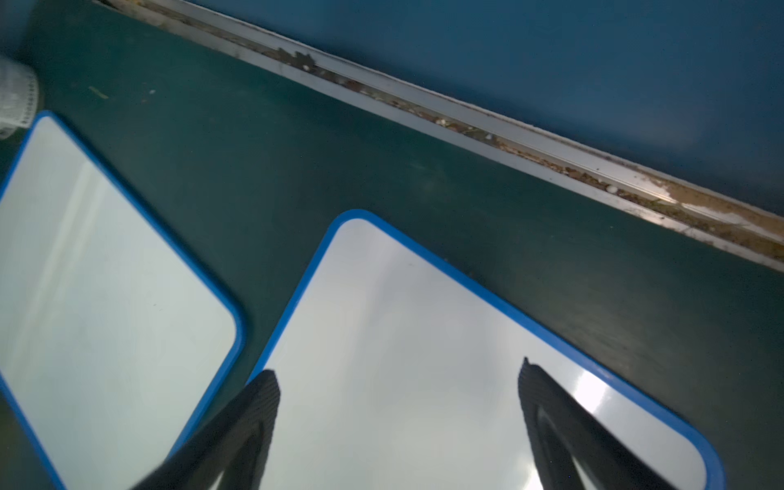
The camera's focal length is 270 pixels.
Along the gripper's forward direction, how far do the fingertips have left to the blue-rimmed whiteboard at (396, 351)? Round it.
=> 6 centimeters
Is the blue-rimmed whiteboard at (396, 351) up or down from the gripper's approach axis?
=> down
